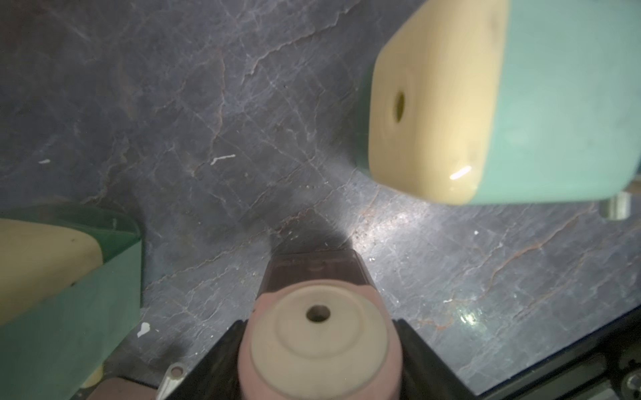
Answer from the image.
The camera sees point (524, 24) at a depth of 50 millimeters.
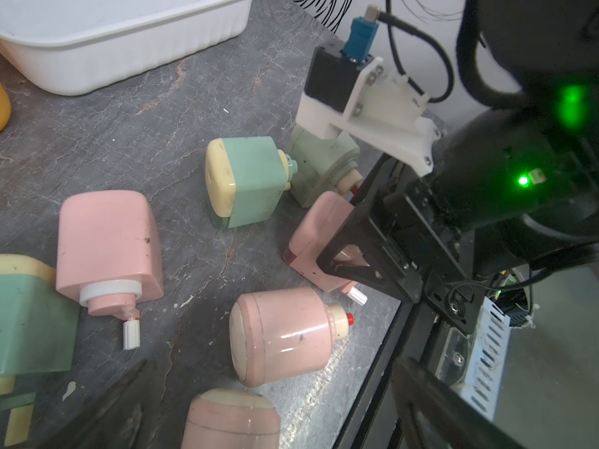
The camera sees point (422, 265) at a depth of 160 millimeters.
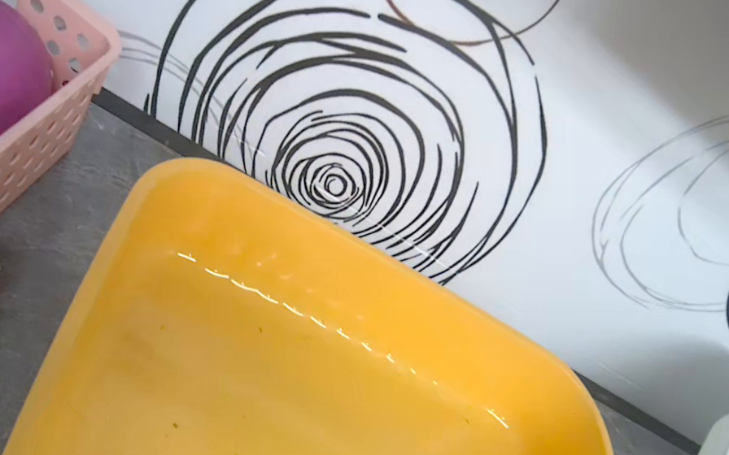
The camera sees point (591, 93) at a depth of 417 millimeters.
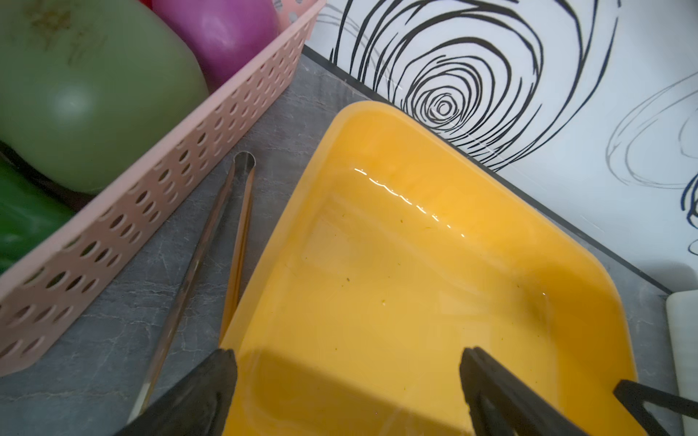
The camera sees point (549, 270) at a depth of 292 millimeters.
